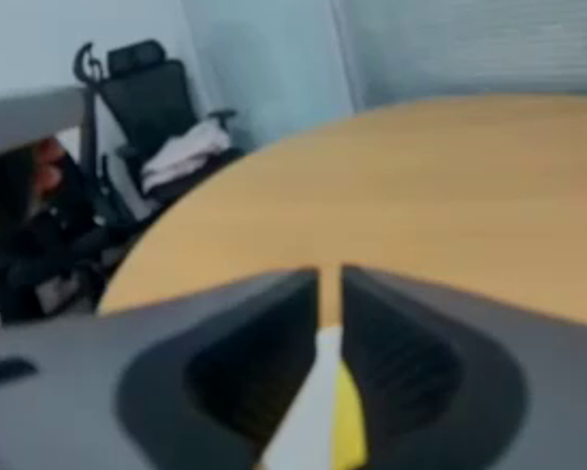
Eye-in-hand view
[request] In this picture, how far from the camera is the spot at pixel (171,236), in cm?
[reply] about 50.7 centimetres
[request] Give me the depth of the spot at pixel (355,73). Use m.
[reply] about 0.971 metres
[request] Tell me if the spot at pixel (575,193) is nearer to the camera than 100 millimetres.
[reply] no
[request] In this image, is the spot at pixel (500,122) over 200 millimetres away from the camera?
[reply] yes
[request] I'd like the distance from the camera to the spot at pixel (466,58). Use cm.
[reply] about 68.0 centimetres
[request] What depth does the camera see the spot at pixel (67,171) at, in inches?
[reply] about 44.7 inches
